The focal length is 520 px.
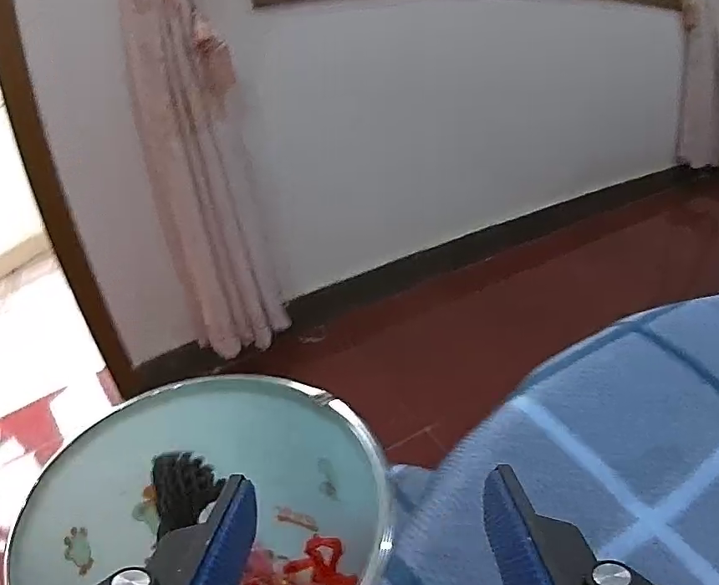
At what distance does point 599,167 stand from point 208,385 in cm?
187.9

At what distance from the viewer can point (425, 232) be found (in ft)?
4.961

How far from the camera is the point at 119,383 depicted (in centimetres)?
119.2

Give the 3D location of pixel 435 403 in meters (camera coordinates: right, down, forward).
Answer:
(0.173, 0.252, 1.150)

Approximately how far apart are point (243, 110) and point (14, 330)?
4.670 ft

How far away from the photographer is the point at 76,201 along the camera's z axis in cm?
97.5

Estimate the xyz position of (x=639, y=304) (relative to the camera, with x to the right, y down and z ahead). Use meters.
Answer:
(0.840, 0.016, 1.389)

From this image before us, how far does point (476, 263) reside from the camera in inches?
64.99

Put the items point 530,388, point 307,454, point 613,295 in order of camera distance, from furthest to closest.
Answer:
point 613,295
point 307,454
point 530,388

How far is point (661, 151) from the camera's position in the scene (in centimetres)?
198.2

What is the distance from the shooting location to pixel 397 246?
148.3 centimetres

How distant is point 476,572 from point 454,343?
1165 mm

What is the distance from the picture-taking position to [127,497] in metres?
0.317

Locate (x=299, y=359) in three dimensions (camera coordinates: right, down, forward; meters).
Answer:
(-0.157, 0.174, 1.339)

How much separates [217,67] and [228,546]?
38.67 inches

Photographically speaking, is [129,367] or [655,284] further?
[655,284]

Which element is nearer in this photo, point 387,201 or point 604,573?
point 604,573

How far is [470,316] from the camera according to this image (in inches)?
56.00

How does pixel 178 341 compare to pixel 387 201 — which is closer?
pixel 178 341

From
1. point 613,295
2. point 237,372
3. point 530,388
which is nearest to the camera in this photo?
point 530,388

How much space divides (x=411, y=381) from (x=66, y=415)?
0.959m

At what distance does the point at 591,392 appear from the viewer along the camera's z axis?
25.3cm

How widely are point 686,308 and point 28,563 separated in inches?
17.73
